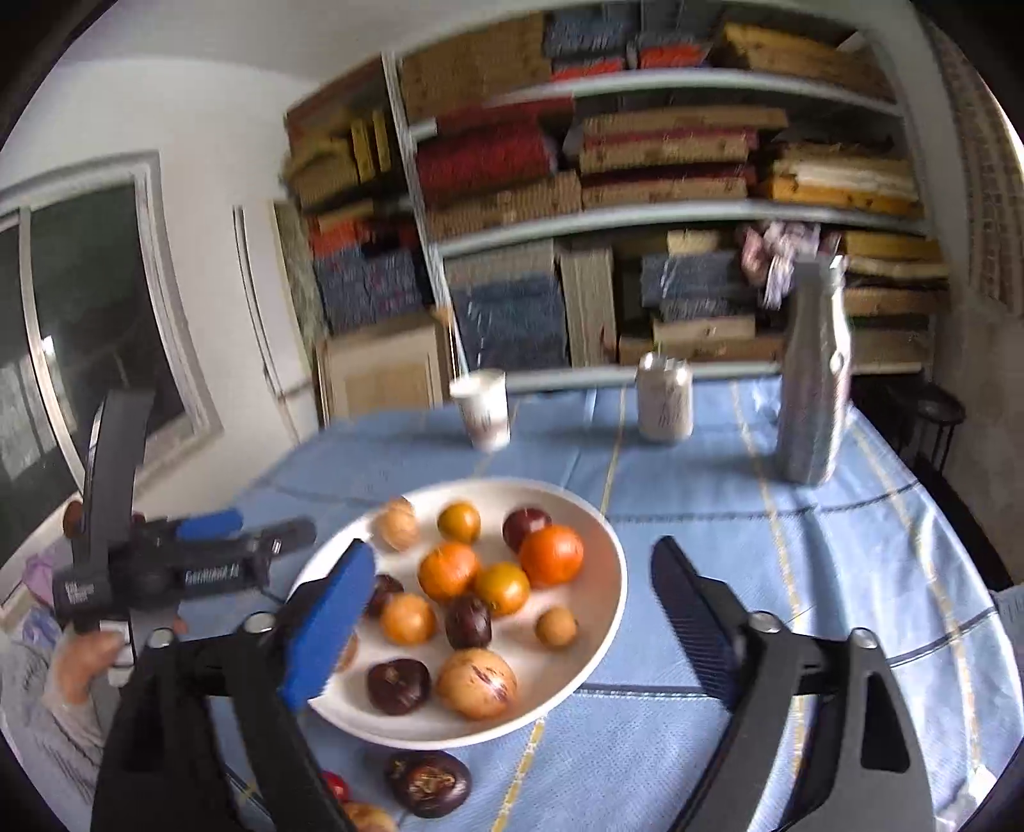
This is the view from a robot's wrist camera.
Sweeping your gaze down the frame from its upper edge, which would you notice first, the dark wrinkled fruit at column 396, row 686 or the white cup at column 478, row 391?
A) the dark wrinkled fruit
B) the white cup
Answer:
B)
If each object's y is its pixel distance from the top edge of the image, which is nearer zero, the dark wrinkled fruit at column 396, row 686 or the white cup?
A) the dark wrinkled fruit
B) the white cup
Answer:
B)
